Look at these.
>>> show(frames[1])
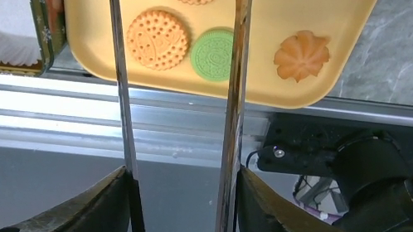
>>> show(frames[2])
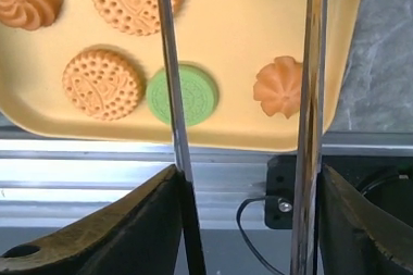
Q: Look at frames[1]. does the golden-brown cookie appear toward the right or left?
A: Right.
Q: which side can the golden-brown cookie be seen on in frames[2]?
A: Left.
